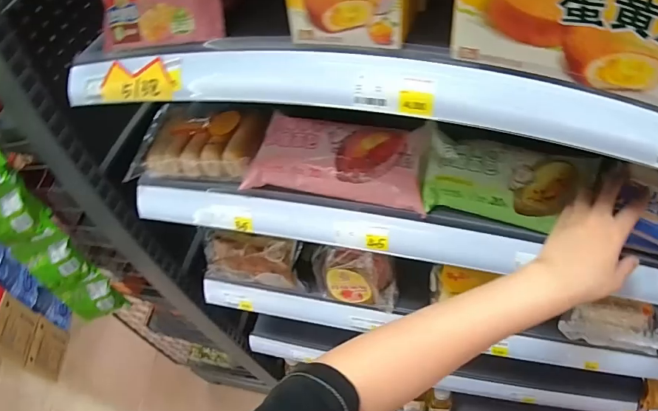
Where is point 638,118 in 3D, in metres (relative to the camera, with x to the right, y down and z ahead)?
(0.213, -0.074, 0.268)

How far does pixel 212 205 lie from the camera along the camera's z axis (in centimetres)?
54.1

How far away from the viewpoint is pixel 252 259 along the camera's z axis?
720 millimetres

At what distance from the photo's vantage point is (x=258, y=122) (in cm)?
52.5

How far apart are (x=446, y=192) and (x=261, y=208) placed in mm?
209

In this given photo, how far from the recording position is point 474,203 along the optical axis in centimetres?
43.3

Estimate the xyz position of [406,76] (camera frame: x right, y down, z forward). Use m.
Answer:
(0.052, -0.095, 0.322)

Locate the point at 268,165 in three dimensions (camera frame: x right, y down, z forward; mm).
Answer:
(-67, -44, 493)

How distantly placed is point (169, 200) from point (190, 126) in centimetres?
9.5

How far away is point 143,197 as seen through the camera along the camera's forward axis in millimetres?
575

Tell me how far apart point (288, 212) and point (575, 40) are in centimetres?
34.7

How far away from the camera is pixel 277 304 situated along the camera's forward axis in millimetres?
742

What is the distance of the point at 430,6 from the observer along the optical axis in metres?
0.356

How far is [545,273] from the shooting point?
312 mm

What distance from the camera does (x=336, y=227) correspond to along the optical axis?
1.652 feet
